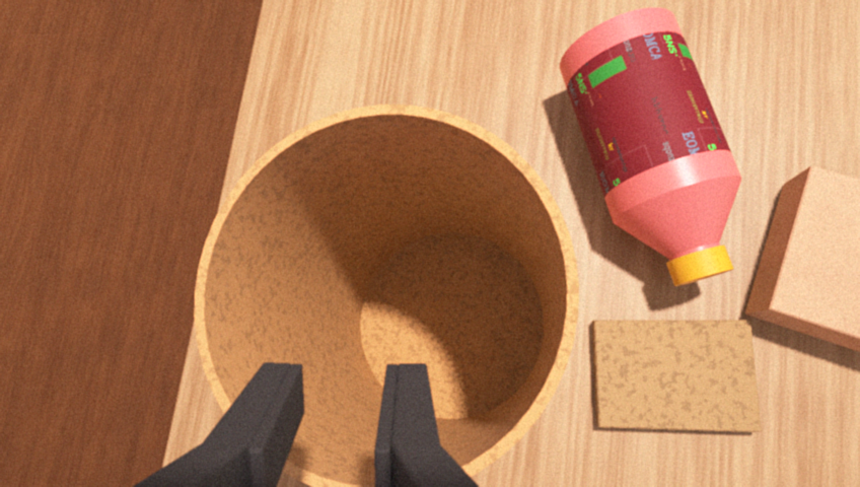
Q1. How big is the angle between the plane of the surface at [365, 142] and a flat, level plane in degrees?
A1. roughly 90 deg

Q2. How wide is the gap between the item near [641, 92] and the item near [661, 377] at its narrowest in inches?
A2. roughly 0.9 inches

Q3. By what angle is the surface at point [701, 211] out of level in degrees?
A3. roughly 37 deg

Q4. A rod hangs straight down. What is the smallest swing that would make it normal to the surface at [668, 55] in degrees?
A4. roughly 23 deg

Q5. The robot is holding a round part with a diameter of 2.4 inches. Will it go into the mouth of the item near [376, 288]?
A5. yes

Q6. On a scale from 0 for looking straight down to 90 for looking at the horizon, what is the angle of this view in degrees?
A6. roughly 15 deg

